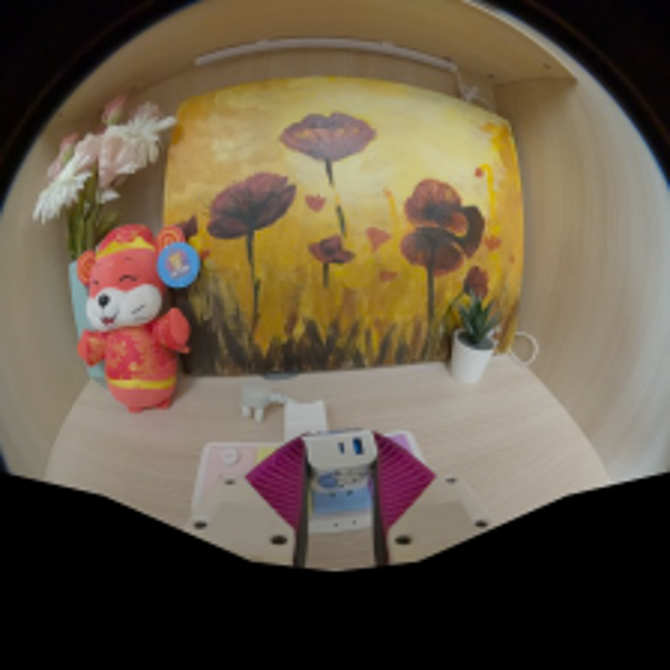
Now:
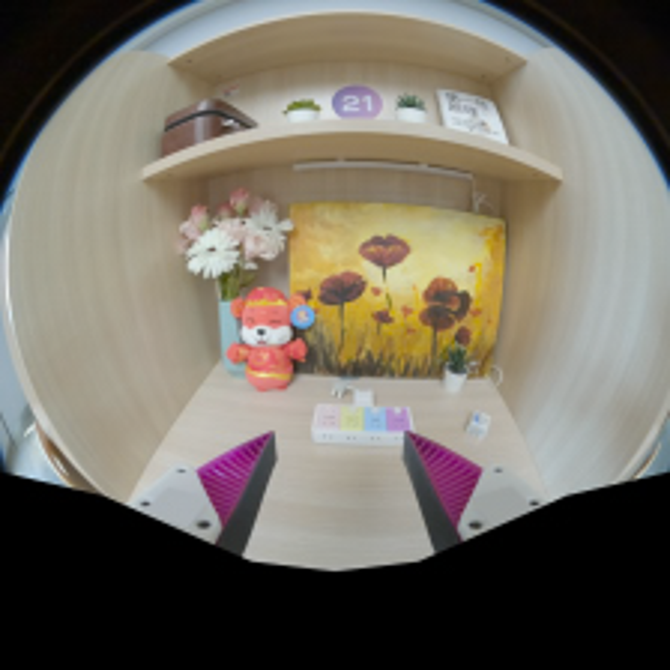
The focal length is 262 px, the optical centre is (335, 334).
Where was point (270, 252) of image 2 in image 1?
[131, 163]
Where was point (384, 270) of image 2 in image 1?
[328, 166]
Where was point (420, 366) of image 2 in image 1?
[409, 341]
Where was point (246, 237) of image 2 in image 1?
[100, 148]
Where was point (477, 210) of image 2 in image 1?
[470, 102]
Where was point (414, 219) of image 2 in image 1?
[377, 95]
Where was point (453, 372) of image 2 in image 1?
[471, 346]
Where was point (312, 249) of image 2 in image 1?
[201, 150]
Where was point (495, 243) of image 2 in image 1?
[503, 145]
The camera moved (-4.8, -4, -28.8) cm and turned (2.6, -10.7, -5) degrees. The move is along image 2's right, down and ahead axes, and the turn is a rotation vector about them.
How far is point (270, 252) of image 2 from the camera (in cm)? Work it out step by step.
Match in image 1: (131, 163)
Lens distortion: too large to triangulate
Estimated depth ≈ 50.7 cm
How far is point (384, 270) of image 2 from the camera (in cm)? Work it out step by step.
Match in image 1: (328, 166)
Lens distortion: too large to triangulate
Estimated depth ≈ 54.2 cm
